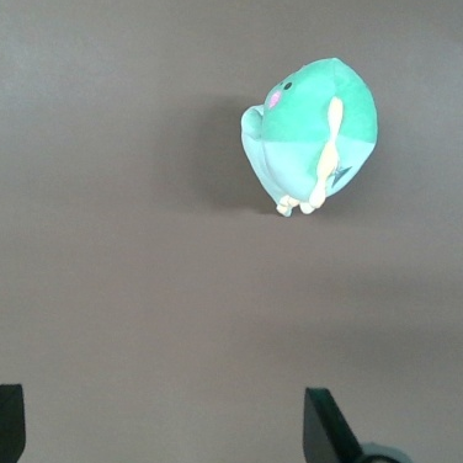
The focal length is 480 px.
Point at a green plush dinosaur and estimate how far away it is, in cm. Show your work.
Location: (308, 140)
Opposite edges: (273, 89), (349, 180)
Size in the image = √((349 − 273)² + (180 − 89)²) = 119 px
True size ≈ 10.6 cm
Depth = focal length × true size / size in the image = 480 × 10.6 / 119 = 42.8 cm
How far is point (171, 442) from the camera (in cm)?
64.6
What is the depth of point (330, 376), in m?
0.628
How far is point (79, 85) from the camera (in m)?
0.571
